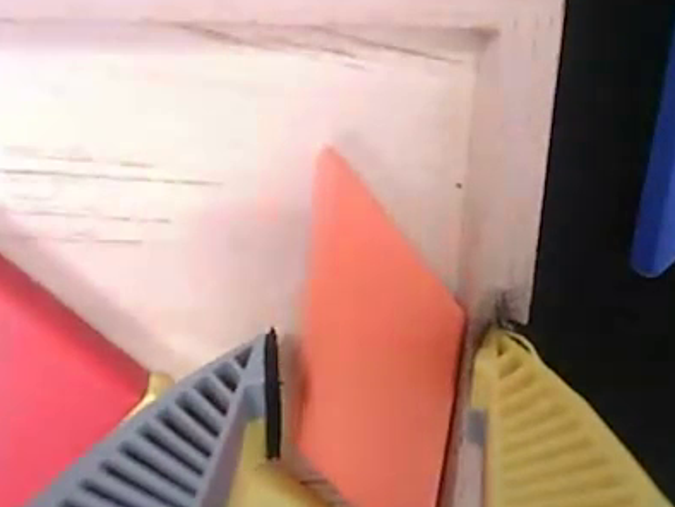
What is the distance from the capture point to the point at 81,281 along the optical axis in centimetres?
14.2

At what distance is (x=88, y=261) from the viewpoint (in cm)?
14.1

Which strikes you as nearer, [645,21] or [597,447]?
[597,447]

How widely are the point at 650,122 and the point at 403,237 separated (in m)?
0.052

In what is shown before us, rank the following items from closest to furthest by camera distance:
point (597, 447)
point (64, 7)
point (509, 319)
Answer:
1. point (597, 447)
2. point (64, 7)
3. point (509, 319)

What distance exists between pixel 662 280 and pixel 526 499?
3.04 inches

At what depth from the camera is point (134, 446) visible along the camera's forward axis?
0.331ft

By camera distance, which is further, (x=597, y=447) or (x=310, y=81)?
(x=310, y=81)

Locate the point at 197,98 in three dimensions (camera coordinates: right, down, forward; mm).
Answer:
(-24, -27, 135)

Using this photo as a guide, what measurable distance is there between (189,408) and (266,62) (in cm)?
6.1

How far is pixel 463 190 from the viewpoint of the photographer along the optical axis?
14.6 centimetres

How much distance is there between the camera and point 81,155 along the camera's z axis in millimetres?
136

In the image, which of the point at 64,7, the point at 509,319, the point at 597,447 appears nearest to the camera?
the point at 597,447

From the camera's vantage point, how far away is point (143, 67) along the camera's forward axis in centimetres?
13.3

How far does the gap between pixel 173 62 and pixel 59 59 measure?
1.9cm

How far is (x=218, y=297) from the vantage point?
0.146 meters

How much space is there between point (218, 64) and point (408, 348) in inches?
2.49

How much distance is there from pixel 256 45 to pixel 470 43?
38 millimetres

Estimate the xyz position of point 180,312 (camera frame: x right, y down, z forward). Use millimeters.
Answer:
(-30, 11, 146)

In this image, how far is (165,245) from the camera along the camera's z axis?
14.2 centimetres

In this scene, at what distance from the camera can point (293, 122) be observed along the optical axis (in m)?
0.139

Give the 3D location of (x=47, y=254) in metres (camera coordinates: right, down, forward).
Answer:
(-0.052, 0.000, 0.140)
